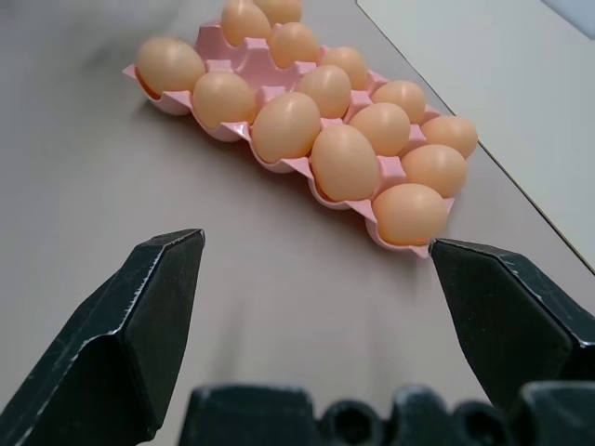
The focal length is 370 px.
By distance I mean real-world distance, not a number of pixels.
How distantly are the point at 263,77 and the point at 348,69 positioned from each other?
64mm

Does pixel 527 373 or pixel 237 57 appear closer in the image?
pixel 527 373

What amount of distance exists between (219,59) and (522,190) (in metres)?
0.270

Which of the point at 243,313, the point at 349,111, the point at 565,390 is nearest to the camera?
the point at 565,390

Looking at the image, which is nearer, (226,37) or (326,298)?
(326,298)

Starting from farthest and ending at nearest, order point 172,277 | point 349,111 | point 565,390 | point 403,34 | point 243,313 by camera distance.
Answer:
point 403,34 → point 349,111 → point 243,313 → point 172,277 → point 565,390

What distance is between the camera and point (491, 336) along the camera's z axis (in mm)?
75

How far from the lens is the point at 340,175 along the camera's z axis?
20.9 cm

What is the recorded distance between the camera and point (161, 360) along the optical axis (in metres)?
0.069

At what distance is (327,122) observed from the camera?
23.9 centimetres

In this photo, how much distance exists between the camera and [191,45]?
31.8 cm

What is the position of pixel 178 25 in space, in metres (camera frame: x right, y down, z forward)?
(-0.103, -0.177, 0.330)

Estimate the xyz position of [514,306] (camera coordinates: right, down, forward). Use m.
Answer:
(0.041, 0.016, 0.068)

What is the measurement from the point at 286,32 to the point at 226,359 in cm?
24.0

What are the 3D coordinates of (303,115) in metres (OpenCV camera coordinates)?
(0.006, -0.063, 0.220)

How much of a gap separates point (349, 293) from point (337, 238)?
0.125 ft

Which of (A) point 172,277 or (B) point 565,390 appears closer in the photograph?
(B) point 565,390

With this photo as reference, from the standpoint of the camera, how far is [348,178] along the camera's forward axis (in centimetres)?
20.9

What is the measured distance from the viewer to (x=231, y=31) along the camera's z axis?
0.290m

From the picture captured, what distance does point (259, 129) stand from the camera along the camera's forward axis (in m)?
0.219

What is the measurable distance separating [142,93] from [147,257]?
0.774ft

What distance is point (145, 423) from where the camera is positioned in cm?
6.5

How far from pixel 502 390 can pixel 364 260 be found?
0.155 meters
